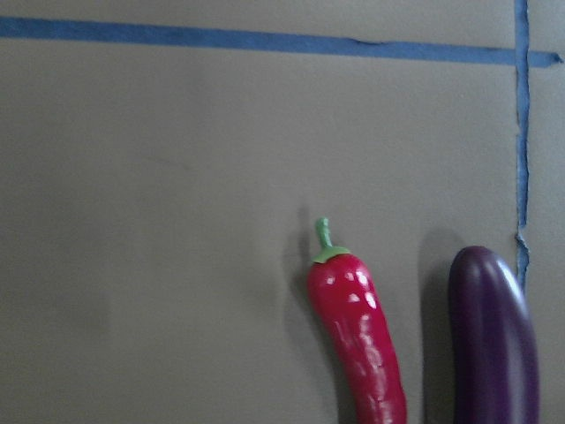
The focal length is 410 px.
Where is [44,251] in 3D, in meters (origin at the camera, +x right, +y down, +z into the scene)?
(-0.116, 0.018, 0.199)

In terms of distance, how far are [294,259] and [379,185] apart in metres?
0.06

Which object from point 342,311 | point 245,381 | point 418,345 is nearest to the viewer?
point 342,311

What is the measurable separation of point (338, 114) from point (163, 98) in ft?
0.31

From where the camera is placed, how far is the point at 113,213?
20.5cm

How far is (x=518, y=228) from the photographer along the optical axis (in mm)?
253

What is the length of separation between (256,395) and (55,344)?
0.10 m

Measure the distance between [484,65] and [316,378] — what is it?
0.684ft

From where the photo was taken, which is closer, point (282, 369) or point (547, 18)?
point (282, 369)

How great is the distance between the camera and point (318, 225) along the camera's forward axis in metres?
0.23

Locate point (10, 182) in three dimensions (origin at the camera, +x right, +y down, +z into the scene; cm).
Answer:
(-13.0, -1.5, 19.6)

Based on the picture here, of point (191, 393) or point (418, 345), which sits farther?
point (418, 345)

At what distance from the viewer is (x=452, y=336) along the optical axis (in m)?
0.24

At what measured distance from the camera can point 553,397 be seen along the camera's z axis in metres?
0.26

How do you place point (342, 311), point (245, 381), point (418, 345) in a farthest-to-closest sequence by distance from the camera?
point (418, 345), point (245, 381), point (342, 311)

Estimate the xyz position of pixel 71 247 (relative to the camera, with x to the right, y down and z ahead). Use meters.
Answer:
(-0.104, 0.016, 0.201)

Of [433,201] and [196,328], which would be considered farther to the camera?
[433,201]

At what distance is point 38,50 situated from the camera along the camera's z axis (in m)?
0.20

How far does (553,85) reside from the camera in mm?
256

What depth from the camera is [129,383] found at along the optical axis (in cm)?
20.8

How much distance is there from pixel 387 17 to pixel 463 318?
17.5cm

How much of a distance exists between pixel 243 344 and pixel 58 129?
143 mm

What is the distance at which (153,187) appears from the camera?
209 millimetres
